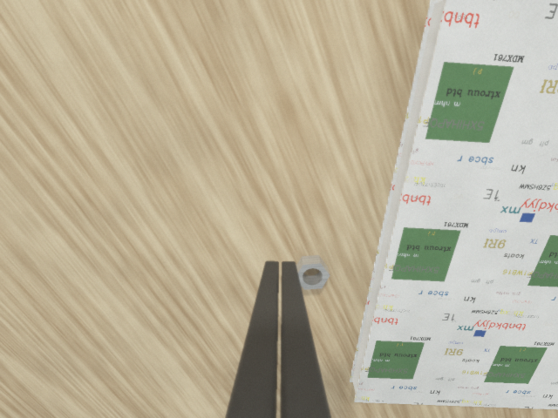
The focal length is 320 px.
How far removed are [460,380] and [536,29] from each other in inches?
7.32

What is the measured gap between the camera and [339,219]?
0.164m

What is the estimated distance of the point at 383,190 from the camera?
0.518 feet

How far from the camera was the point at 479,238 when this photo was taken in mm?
152

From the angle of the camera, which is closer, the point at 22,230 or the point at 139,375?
the point at 22,230

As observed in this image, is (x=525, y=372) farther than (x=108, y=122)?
Yes

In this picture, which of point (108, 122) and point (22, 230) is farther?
point (22, 230)

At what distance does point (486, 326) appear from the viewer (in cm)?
17.4

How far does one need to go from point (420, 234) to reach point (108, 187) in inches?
6.04

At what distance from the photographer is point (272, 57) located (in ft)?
0.440

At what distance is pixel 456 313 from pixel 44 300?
0.231 metres

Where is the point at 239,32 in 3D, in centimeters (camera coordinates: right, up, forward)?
(-1.6, 7.2, 13.0)

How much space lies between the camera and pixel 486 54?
0.121m

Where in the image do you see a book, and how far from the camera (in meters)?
[471,219], 0.148 meters

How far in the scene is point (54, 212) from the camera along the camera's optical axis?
162 millimetres

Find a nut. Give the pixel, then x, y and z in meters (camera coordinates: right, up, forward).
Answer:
(313, 279), at (0.019, -0.039, 0.175)

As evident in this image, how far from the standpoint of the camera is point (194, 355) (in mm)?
202

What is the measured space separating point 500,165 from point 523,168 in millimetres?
10

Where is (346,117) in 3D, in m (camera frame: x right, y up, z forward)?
(0.031, 0.042, 0.144)
